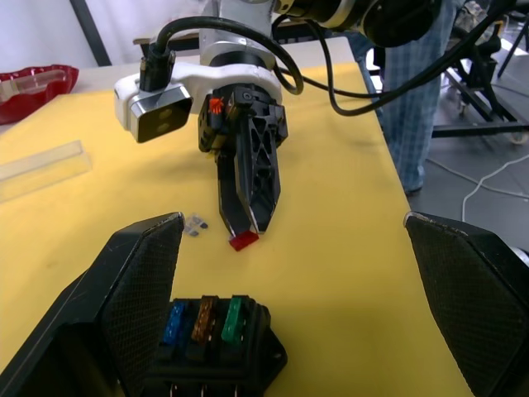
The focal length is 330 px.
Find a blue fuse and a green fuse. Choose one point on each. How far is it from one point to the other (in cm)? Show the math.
Blue fuse: pixel (171, 331), depth ~ 14.8 cm
Green fuse: pixel (234, 324), depth ~ 13.8 cm
Offset in the image plane ~ 3.1 cm
Depth offset = 14.8 - 13.8 = 1.0 cm
Distance = sqrt(offset in the image plane**2 + depth offset**2) = sqrt(3.1**2 + 1.0**2) = 3.3 cm
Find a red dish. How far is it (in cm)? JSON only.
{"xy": [21, 105], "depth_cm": 55.5}
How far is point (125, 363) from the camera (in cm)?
6.3
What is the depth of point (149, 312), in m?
0.074
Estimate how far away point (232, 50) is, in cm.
25.0
